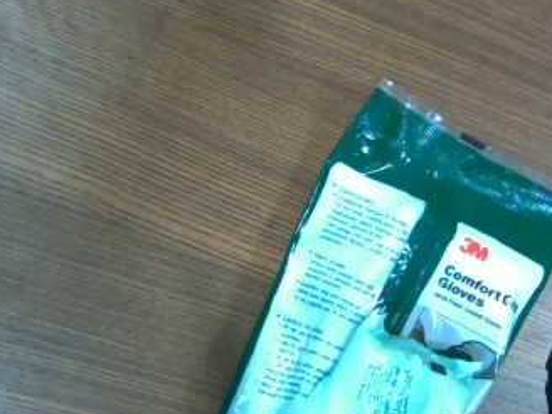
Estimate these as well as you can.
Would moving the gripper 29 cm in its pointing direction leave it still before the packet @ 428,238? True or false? false
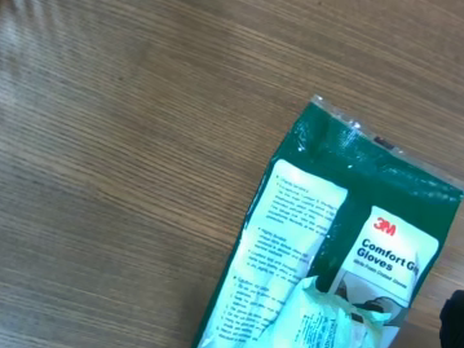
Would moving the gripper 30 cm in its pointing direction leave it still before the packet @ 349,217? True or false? false
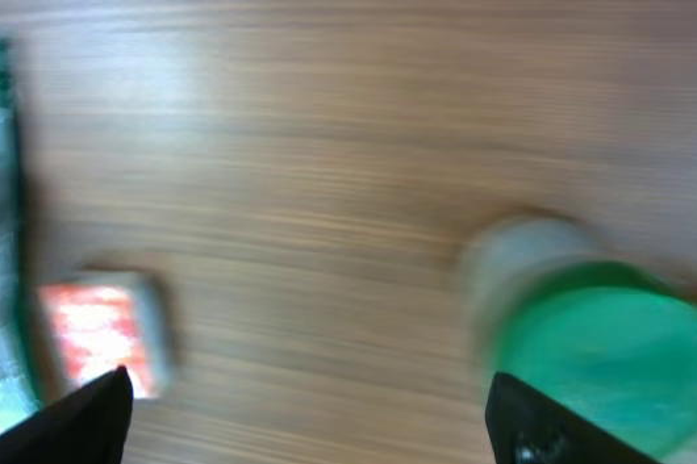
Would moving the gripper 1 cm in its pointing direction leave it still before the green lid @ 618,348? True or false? true
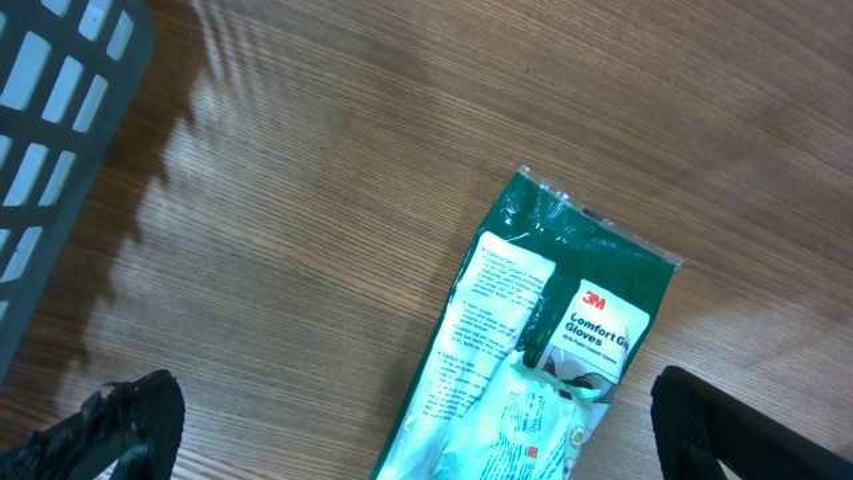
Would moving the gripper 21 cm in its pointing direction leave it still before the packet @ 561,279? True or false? false
